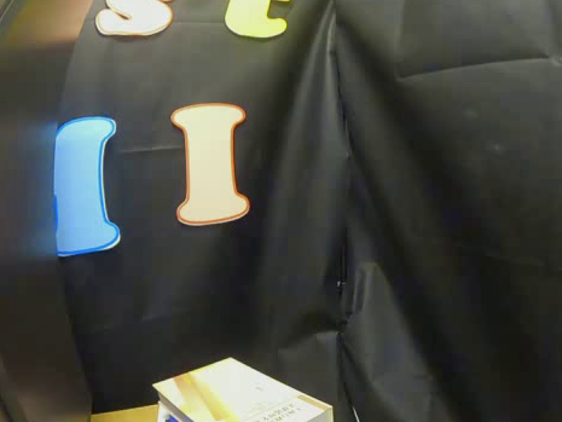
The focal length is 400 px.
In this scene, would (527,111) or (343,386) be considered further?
(343,386)

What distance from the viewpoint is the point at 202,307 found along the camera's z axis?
2.780 ft

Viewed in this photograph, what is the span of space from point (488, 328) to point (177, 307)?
2.130ft

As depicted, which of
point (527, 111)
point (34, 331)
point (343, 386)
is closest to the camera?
point (34, 331)

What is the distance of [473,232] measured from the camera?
2.044 feet

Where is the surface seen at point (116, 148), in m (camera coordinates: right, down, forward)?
(-0.351, -0.165, 0.766)

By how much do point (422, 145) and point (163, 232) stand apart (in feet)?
1.86

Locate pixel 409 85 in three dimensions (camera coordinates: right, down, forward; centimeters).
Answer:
(24.5, -30.8, 74.0)

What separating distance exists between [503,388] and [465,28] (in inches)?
31.05

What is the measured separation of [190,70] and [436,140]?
23.16 inches

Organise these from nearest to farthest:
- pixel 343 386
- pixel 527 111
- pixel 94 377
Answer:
pixel 527 111
pixel 94 377
pixel 343 386

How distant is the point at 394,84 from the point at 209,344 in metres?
0.78

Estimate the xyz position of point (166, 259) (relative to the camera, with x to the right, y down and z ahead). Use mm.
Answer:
(-252, 107, 812)

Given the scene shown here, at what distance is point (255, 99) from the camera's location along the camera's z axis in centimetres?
95.3

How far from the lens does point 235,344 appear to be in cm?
88.4

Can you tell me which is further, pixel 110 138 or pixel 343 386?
pixel 343 386

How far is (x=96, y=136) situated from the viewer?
71.1 cm

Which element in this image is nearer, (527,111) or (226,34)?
(527,111)

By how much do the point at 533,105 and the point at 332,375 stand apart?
2.761 feet

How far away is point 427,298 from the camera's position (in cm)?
73.1

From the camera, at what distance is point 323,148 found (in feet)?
3.24

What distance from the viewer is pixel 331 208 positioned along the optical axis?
37.84 inches

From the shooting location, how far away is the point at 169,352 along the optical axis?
0.80m
